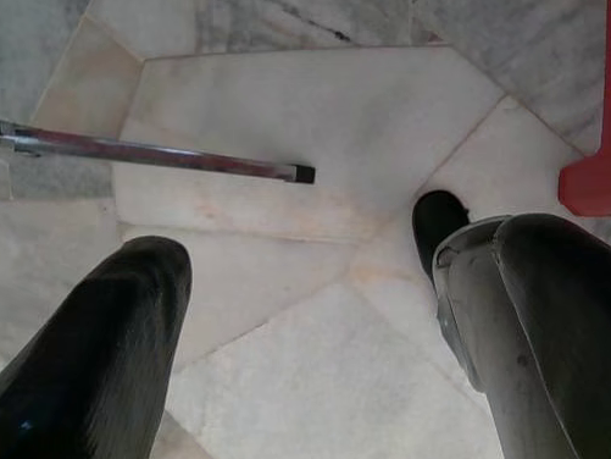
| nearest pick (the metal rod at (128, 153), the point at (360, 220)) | the metal rod at (128, 153) |
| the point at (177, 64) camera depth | 67.4 centimetres |
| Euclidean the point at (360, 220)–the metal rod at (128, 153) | 30.6 centimetres |
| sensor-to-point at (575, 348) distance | 7.5 centimetres |
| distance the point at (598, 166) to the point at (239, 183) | 42.7 centimetres |
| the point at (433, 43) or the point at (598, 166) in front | the point at (598, 166) |
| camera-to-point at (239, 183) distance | 67.1 centimetres |
